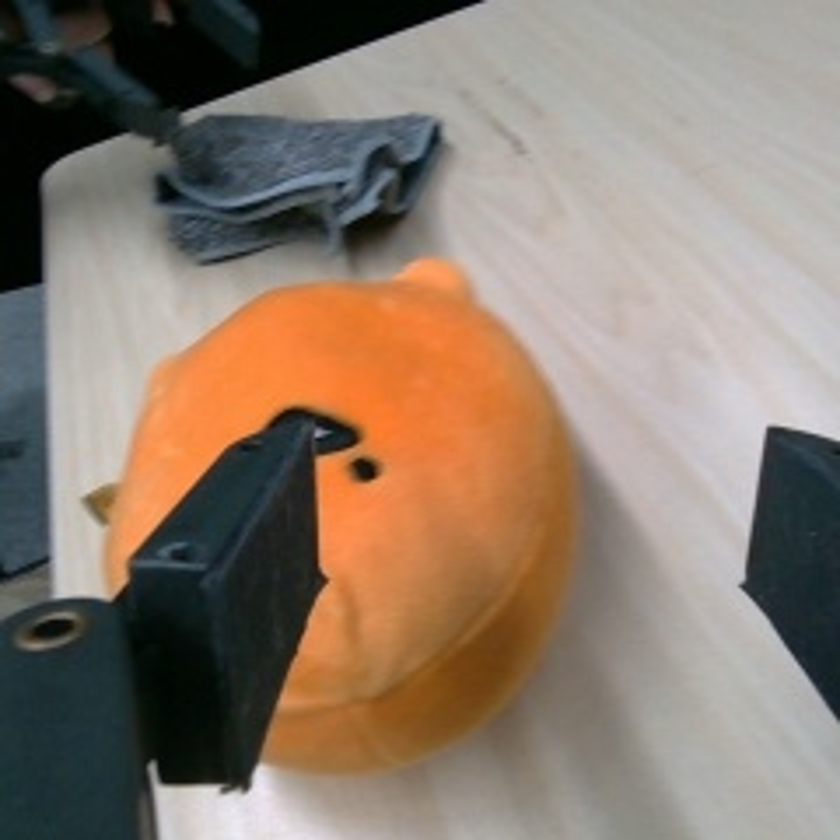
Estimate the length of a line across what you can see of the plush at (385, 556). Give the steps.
Real size ~ 12.1 cm
Opposite edges: (208, 334), (503, 703)
Apparent size = sqrt((503 - 208)**2 + (703 - 334)**2) = 472 px
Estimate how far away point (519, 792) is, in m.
0.20
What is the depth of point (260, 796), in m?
0.22
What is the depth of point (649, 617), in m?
0.23
